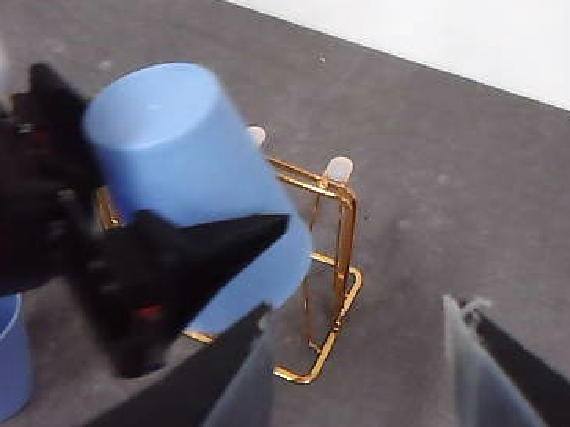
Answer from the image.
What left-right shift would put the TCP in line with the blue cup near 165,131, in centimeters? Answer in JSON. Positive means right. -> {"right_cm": -8.3}
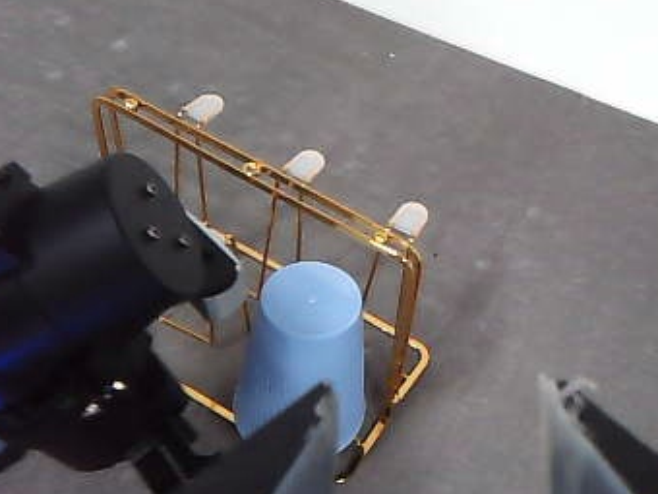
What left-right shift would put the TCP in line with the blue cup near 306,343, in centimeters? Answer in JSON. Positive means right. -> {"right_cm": -7.9}
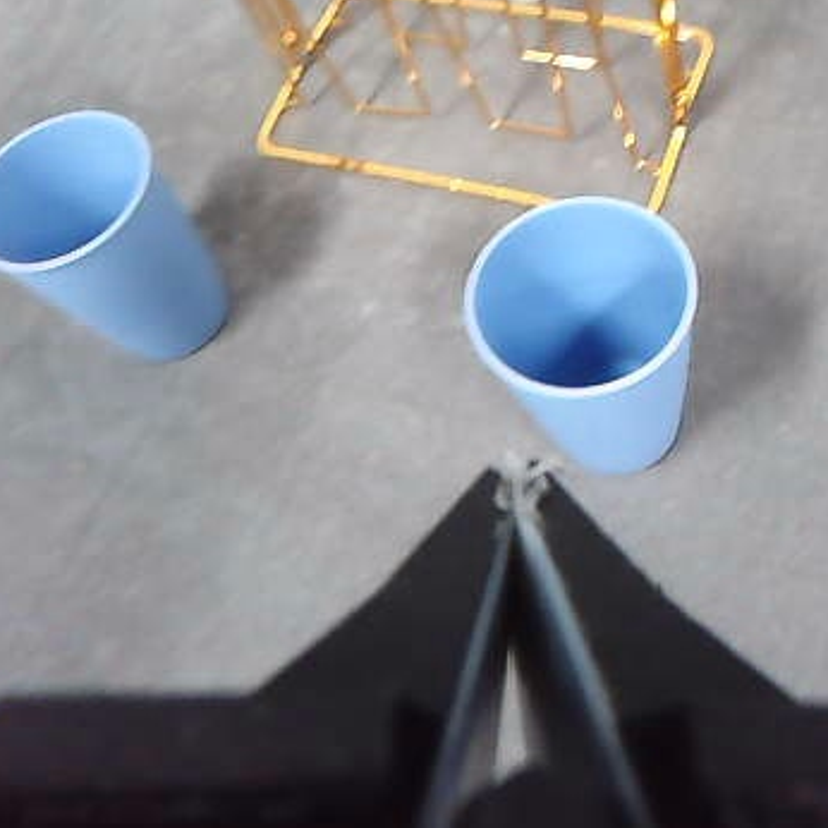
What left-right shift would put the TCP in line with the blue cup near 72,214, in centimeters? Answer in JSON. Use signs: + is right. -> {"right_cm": -21.4}
